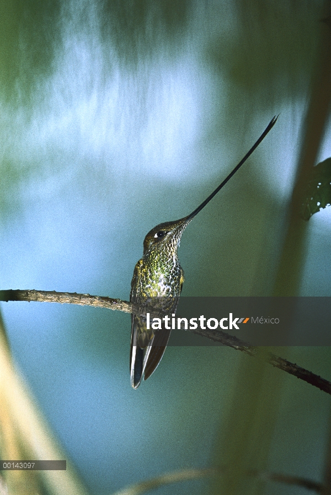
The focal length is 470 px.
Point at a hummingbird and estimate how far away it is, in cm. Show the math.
Location: (163, 283)
Endpoints: (132, 385), (275, 116)
Apparent size = sqrt((275 - 132)^2 + (385 - 116)^2) = 305 px
True size: about 20.0 cm
Distance = focal length * true size / apparent size = 470 * 20.0 / 305 = 30.8 cm
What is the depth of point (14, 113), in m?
0.322
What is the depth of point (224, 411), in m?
0.318
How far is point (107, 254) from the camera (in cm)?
31.7
